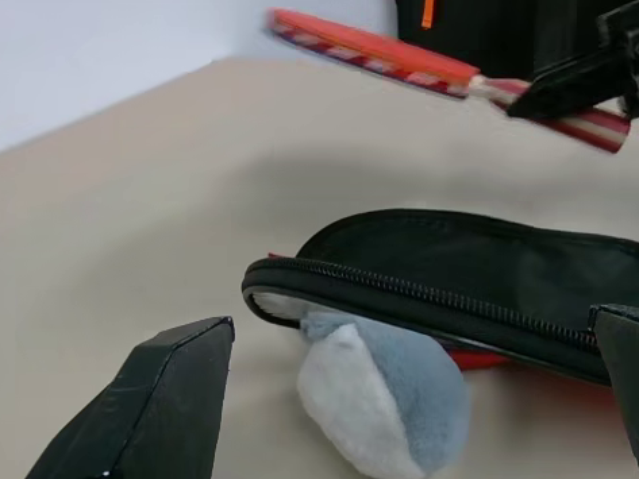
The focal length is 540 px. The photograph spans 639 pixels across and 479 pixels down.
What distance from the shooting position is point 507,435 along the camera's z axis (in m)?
0.241

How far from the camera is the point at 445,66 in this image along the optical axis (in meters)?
0.333

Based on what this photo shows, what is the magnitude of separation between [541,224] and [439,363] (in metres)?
0.214

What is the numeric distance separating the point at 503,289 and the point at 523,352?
0.510 ft

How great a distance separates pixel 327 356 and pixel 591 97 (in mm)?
231

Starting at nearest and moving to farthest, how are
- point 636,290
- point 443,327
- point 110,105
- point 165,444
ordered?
point 165,444 → point 443,327 → point 636,290 → point 110,105

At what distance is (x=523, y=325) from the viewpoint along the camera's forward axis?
16.2 cm

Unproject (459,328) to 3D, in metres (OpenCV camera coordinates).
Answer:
(0.045, 0.029, 0.165)

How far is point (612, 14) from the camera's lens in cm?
29.3

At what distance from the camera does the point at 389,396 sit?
0.679 feet

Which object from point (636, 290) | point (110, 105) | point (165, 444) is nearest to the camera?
point (165, 444)

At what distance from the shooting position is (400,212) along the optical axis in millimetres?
386

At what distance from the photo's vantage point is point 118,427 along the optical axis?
2.53 inches

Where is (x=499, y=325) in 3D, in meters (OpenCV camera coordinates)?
(0.057, 0.028, 0.163)

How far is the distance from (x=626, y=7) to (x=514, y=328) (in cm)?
23.3

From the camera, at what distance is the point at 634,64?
28.5 cm

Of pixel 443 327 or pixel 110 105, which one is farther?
pixel 110 105

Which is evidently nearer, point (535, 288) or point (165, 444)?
point (165, 444)

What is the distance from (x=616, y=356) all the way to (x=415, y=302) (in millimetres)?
81

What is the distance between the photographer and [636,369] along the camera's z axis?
8.4 centimetres

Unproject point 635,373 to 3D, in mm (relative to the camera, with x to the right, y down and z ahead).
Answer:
(54, 23, 84)
